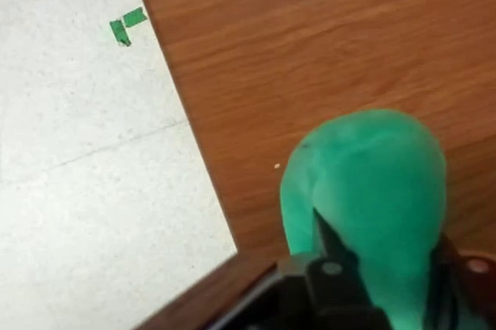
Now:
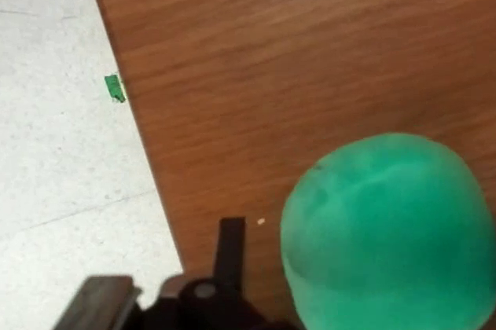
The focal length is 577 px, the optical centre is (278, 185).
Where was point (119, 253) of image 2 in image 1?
[135, 188]
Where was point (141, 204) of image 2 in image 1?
[152, 143]
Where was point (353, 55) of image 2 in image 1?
[341, 42]
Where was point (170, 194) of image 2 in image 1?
[211, 147]
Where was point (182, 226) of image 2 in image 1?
[221, 170]
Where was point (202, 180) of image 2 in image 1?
[234, 136]
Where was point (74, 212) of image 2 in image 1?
[90, 153]
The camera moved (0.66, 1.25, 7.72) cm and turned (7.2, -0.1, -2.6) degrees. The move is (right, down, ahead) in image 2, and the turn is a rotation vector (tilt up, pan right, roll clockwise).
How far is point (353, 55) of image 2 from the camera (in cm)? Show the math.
Match in image 1: (341, 42)
Lens distortion: small
Without the rotation = (341, 42) rotated by (-7.2, 0.1, 2.6) degrees = (345, 120)
Disparity in y = 120 - 55 = 65 px
Pixels from centre = 120 - 185 = -65 px
Depth = (focal length × move down - pixels from centre × move ahead) / disparity = (577 × 1.25 - (-65) × 7.72) / 65 = (721.25 - (-501.8)) / 65 = 1223.05 / 65 = 18.8 cm
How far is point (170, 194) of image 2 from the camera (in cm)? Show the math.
Match in image 1: (211, 147)
Lens distortion: small
Without the rotation = (211, 147) rotated by (-7.2, 0.1, 2.6) degrees = (212, 217)
Disparity in x = 212 - 170 = 42 px
Pixels from centre = 212 - 278 = -66 px
Depth = (focal length × move right - pixels from centre × move ahead) / disparity = (577 × 0.66 - (-66) × 7.72) / 42 = (380.82 - (-509.52)) / 42 = 890.34 / 42 = 21.2 cm
